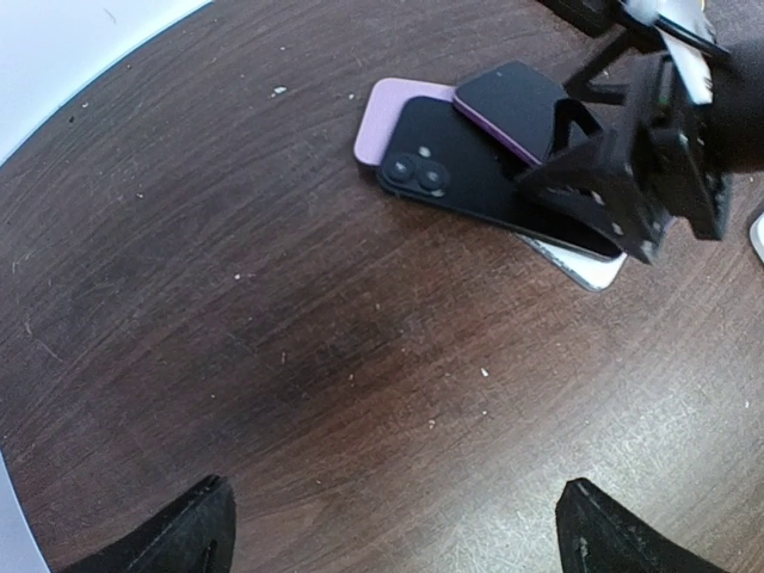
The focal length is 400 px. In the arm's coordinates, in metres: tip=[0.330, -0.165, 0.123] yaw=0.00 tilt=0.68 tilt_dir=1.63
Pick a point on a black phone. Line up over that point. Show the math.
Black phone: at (442, 161)
Spot straight below the gripper: (406, 453)
Error right in the picture ~ 0.021 m
Error up in the picture ~ 0.159 m
Picture right, in the arm's axes = (cos(yaw), sin(yaw)) = (cos(0.00), sin(0.00)) = (1.000, 0.000)
Picture up, in the arm's axes = (-sin(yaw), cos(yaw)) = (0.000, 1.000)
Move = error right * picture right + error up * picture up = 0.021 * (1.000, 0.000) + 0.159 * (0.000, 1.000) = (0.021, 0.159) m
New position = tip + move = (0.330, -0.165) + (0.021, 0.159) = (0.351, -0.006) m
Length of the move = sqrt(0.021**2 + 0.159**2) = 0.160 m
Already lined up (within 0.02 m)? 0.160 >= 0.02, so no
